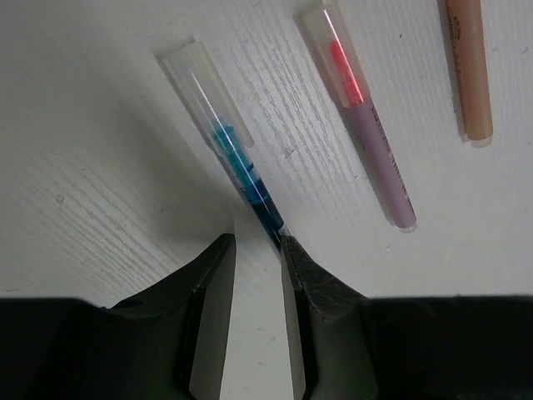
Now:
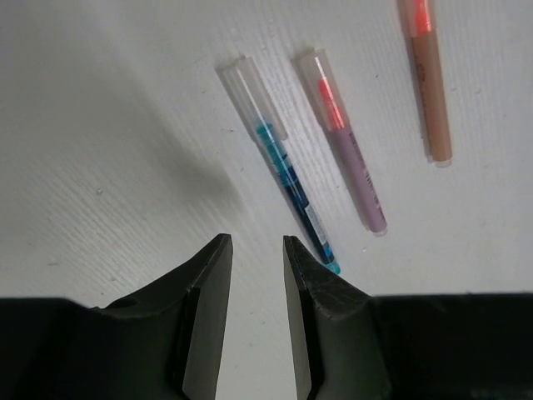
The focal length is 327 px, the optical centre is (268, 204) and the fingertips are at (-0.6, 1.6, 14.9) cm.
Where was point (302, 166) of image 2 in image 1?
[312, 154]
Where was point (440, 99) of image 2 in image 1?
[479, 61]
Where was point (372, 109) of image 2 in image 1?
[397, 78]
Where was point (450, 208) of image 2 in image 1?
[488, 195]
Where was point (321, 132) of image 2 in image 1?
[335, 109]
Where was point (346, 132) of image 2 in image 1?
[367, 107]
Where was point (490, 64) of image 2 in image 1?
out of view
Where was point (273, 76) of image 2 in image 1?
[270, 40]
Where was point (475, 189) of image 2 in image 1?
[516, 171]
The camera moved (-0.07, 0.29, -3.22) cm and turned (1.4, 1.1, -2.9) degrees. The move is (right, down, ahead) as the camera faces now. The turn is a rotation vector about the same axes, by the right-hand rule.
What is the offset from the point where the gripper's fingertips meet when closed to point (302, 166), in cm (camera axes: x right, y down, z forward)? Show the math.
Match in image 1: (312, 154)
Lens distortion: small
With the camera's turn undone = (312, 154) rotated by (-1.4, -1.1, 2.9) degrees = (308, 164)
Disparity in x = 308 − 302 = 6 px, too small to triangulate
Depth by eye ≈ 17.8 cm
Right of the camera = (x − centre x) × depth / focal length = (302 − 268) × 17.8 / 327 = 1.9 cm
Down from the camera = (y − centre y) × depth / focal length = (166 − 204) × 17.8 / 327 = -2.1 cm
From the fingertips = (right, down, depth) − fingertips = (1.9, -2.1, 17.8) − (-0.6, 1.6, 14.9) = (2.5, -3.7, 2.9) cm
Between the fingers? no
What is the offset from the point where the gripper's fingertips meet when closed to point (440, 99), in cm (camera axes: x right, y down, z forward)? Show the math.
Match in image 1: (479, 61)
Lens distortion: small
With the camera's turn undone = (479, 61) rotated by (-1.4, -1.1, 2.9) degrees = (475, 82)
Disparity in x = 475 − 440 = 35 px
Pixels from centre = 475 − 268 = 207 px
Depth = (focal length × move right − pixels from centre × move ahead) / disparity = (327 × (-0.07) − 207 × (-3.22)) / 35 = (-22.89 − (-666.54)) / 35 = 643.65 / 35 = 18.4 cm
Right of the camera ≈ 9.8 cm
Down from the camera ≈ -6.0 cm
From the fingertips = (right, down, depth) − fingertips = (9.8, -6.0, 18.4) − (-0.6, 1.6, 14.9) = (10.4, -7.6, 3.5) cm
Between the fingers? no
